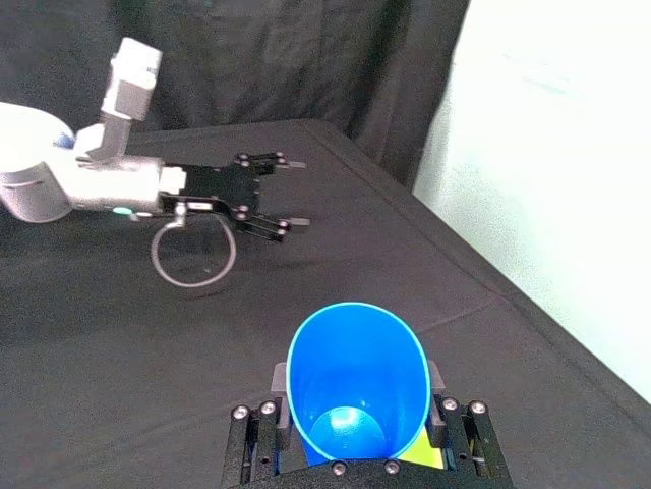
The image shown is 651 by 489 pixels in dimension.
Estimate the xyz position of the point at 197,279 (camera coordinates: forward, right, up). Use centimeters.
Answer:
(47.3, -15.6, -3.4)

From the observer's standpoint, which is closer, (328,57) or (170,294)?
(170,294)

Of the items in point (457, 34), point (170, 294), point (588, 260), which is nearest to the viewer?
point (170, 294)

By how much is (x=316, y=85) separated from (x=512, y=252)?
0.534m

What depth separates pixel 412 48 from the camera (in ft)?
2.598

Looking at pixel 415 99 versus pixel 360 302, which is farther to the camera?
pixel 415 99

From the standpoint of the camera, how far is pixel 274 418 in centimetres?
15.1

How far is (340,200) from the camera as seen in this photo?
0.638 meters

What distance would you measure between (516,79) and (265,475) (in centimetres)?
82.4

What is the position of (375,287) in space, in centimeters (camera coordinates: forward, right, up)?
(49.4, 5.7, -4.5)

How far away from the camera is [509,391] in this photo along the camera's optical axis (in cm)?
39.6

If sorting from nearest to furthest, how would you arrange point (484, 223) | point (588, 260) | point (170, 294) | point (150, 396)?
point (150, 396) < point (170, 294) < point (588, 260) < point (484, 223)

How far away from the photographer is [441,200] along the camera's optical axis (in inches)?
39.63

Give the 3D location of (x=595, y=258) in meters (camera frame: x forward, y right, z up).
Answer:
(0.678, 0.454, -0.012)

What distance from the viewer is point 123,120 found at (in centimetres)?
30.5

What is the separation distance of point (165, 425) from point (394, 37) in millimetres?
787

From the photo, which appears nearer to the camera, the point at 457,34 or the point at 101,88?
the point at 101,88

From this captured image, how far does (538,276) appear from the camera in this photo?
2.587 ft

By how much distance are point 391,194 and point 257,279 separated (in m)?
0.293

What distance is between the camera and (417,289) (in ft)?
1.634

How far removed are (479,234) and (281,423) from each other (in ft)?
2.786

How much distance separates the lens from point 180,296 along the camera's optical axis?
0.451 m

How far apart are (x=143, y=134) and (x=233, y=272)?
0.425 meters
